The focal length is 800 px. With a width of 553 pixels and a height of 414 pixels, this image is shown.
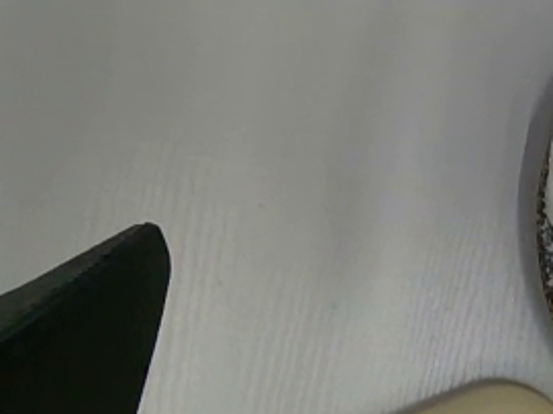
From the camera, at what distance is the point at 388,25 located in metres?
0.366

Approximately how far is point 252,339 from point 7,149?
13.8cm

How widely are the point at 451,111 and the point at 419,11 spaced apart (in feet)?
0.163

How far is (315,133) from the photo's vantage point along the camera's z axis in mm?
369

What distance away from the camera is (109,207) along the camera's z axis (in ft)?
1.228

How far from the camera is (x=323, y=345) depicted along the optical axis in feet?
1.213

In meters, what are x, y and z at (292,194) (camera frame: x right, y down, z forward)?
(0.008, -0.006, 0.370)

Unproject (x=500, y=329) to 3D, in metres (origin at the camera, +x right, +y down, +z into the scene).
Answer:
(0.105, 0.058, 0.365)

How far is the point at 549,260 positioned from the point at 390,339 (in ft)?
0.267

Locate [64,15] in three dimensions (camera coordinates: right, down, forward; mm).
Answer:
(-94, -87, 374)

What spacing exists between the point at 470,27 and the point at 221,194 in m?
0.140

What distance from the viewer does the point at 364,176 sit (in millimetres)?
368

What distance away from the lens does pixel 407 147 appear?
0.366 m

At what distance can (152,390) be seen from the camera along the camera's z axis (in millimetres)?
374

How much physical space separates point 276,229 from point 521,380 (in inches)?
5.28

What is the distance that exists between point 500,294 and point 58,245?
202mm

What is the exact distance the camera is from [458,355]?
366 millimetres

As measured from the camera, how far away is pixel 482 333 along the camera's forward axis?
0.366 m
